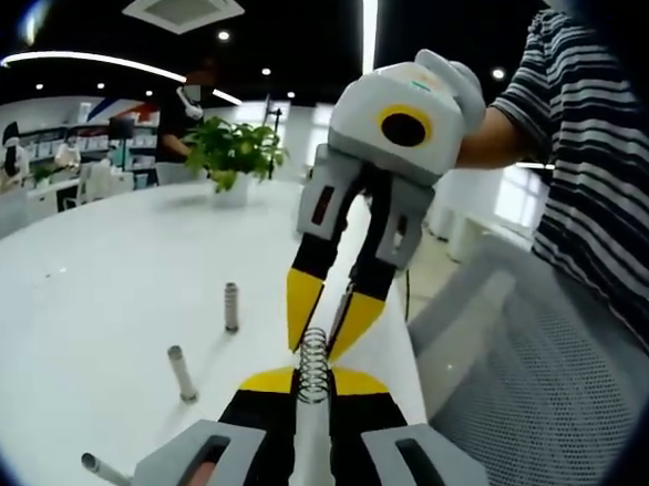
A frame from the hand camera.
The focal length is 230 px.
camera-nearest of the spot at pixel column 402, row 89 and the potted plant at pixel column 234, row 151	spot at pixel column 402, row 89
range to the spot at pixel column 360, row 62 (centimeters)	306.8
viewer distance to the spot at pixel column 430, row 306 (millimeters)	284
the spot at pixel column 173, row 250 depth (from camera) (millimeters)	385
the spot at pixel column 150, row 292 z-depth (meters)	0.251
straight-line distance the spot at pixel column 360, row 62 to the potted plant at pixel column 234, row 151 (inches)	147.0
